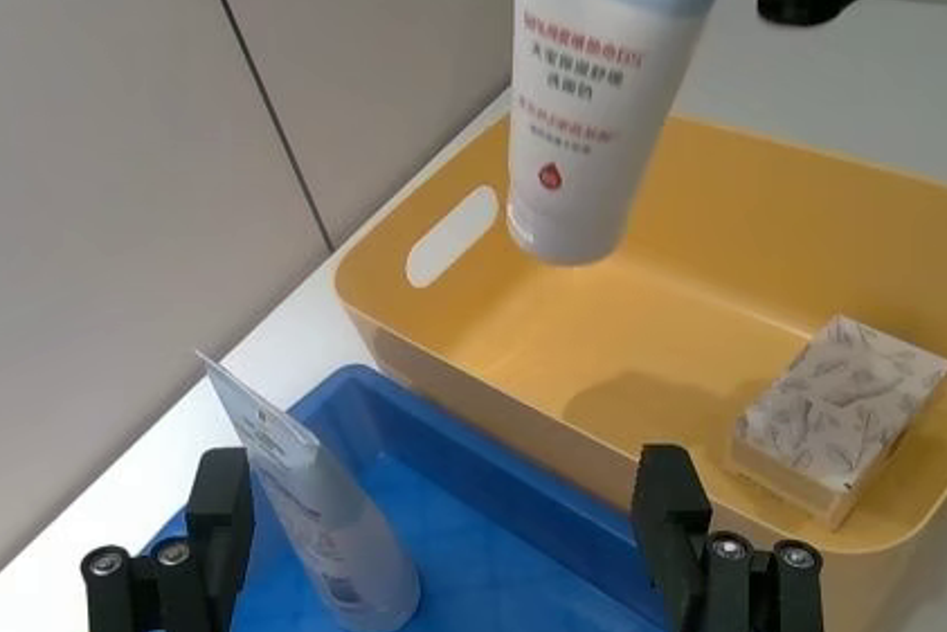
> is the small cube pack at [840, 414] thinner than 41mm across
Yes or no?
no
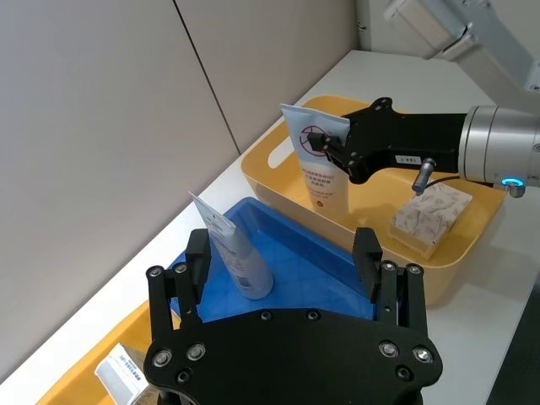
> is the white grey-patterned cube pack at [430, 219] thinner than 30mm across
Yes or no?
no
